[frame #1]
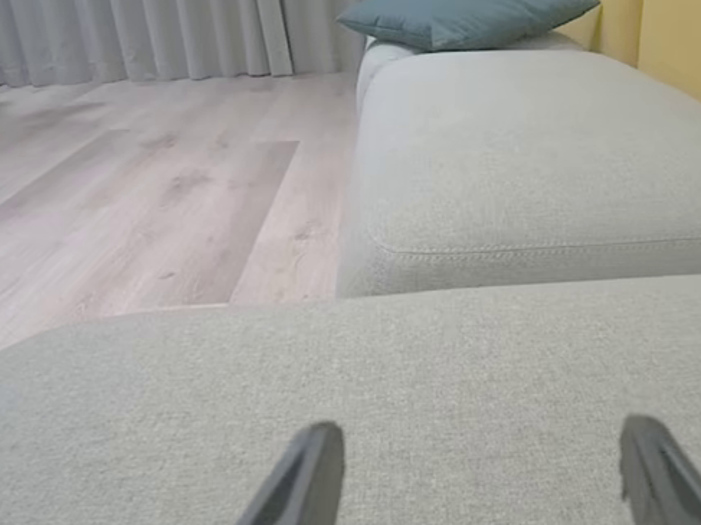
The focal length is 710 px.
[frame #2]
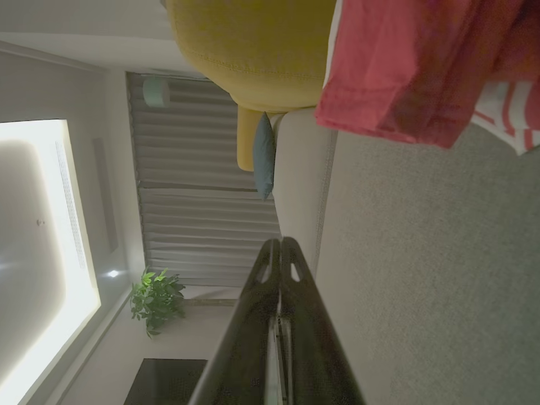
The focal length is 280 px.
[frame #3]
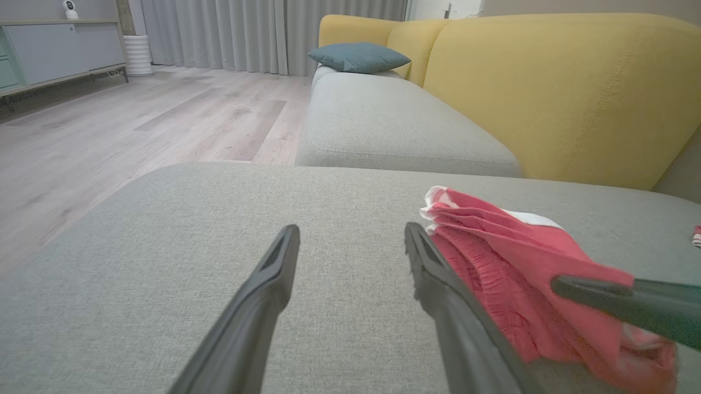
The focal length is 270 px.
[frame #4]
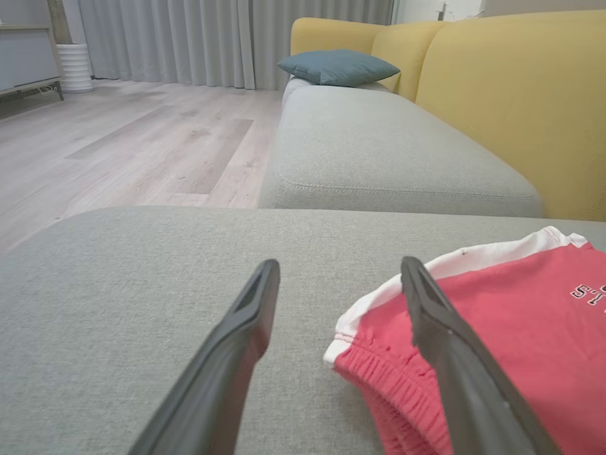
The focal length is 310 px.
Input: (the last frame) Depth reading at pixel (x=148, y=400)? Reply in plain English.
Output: Pixel (x=148, y=400) sits about 0.6 feet away.
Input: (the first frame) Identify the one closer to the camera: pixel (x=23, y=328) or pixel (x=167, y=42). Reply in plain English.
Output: The closer one is pixel (x=23, y=328).
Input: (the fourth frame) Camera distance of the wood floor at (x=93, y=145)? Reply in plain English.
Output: Approximately 5.4 feet.
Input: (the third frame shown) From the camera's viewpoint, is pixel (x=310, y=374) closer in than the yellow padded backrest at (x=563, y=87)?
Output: Yes
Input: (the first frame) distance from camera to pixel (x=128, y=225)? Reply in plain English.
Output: Close to 6.0 feet.
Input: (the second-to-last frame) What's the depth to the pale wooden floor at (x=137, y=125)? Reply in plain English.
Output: Depth: 4.9 feet.
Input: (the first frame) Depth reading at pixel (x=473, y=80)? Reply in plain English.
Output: Somewhere near 4.0 feet.
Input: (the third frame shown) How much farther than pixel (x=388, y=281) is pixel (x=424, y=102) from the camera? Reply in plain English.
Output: Around 2.4 feet deeper.
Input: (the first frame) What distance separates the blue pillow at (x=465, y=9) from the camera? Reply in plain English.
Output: I'd estimate 5.5 feet.
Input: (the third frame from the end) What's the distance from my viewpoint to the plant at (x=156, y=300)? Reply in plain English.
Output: 11.4 feet.
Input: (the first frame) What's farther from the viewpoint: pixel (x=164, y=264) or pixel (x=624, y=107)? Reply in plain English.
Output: The more distant is pixel (x=164, y=264).
